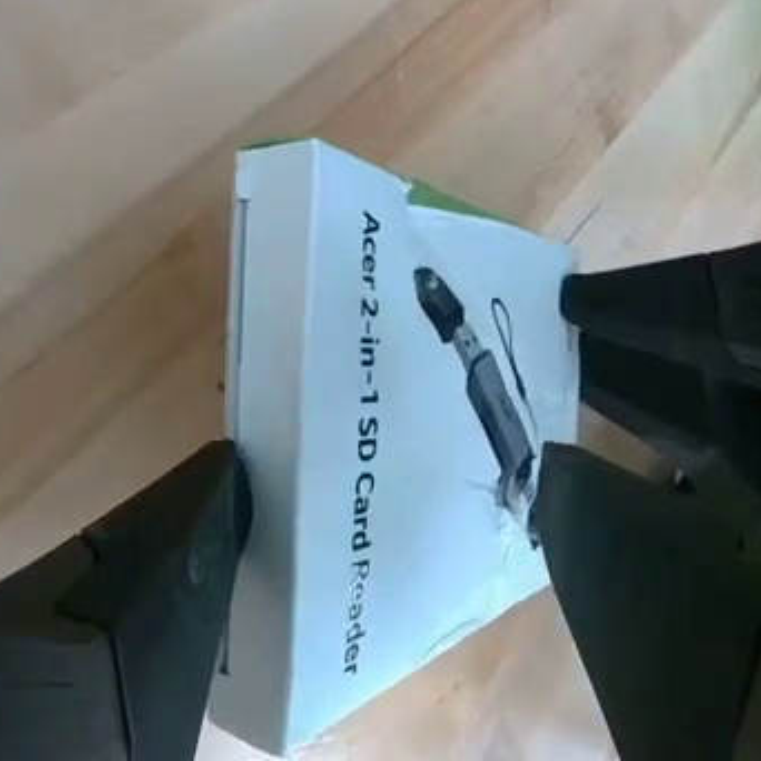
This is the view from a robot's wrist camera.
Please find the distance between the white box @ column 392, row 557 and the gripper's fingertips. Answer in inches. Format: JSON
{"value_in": 0.5}
